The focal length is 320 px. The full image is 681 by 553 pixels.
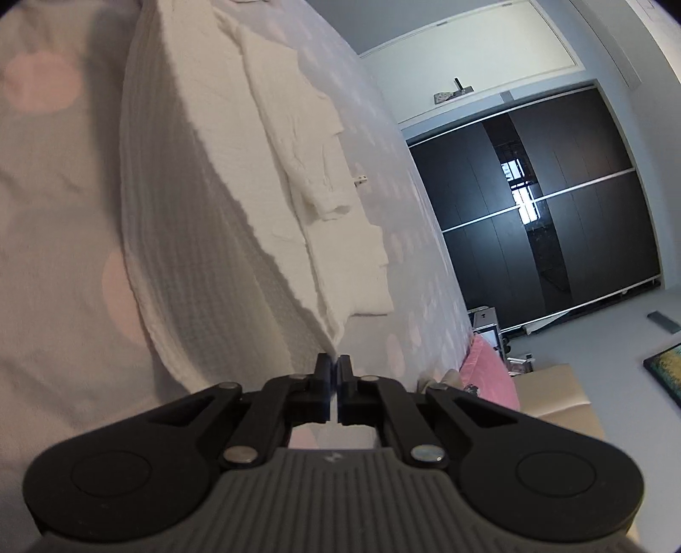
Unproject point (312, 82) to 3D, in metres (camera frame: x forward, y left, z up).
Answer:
(0.558, 0.049, 0.418)

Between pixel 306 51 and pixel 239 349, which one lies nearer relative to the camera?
pixel 239 349

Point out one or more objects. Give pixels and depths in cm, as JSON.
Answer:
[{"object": "dark sliding wardrobe", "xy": [553, 213], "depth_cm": 206.8}, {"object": "pink cloth", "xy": [490, 374], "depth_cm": 97.1}]

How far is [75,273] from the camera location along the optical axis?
0.133 m

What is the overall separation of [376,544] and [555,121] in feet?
9.575

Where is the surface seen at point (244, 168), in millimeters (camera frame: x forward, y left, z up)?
(287, 89, 115)

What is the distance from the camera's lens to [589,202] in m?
1.904

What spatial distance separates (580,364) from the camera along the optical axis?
1.519 meters

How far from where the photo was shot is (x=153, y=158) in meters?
0.139

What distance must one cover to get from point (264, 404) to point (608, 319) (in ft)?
9.098

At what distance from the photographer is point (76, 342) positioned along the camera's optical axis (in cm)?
12.6

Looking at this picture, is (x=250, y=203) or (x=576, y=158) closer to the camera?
(x=250, y=203)

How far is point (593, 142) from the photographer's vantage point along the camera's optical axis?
5.803ft

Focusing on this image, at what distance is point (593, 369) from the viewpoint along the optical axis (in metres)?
1.372

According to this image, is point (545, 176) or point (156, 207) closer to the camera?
point (156, 207)

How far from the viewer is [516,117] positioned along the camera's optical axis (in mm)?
2026

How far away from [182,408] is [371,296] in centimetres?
41.8

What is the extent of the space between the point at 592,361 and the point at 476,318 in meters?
0.867
